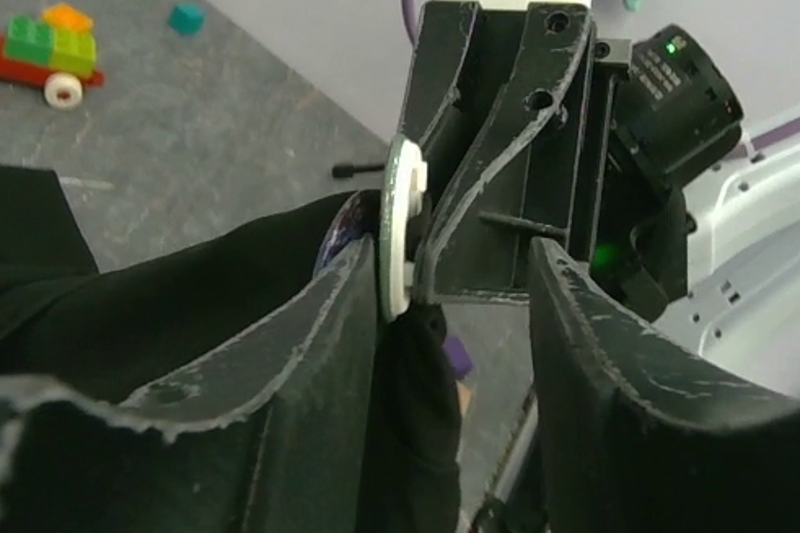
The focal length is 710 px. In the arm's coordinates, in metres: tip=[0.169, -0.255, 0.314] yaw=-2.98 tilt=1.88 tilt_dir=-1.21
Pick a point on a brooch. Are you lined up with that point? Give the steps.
Brooch: at (401, 222)
Going straight down, the gripper lands: below the image
Offset right in the image ≈ -0.008 m
Offset up in the image ≈ 0.022 m
Image right, in the arm's axes = (cos(yaw), sin(yaw)) = (cos(-2.98), sin(-2.98)) = (-0.987, -0.161)
Image up, in the arm's axes = (-sin(yaw), cos(yaw)) = (0.161, -0.987)
Move = offset right × image right + offset up × image up = -0.008 × (-0.987, -0.161) + 0.022 × (0.161, -0.987) = (0.011, -0.020) m
Target = tip + move = (0.169, -0.255) + (0.011, -0.020) = (0.180, -0.275) m
Length of the move = √(0.011² + (-0.020)²) = 0.023 m
Lined up (within 0.02 m)? 0.023 ≥ 0.02, so no
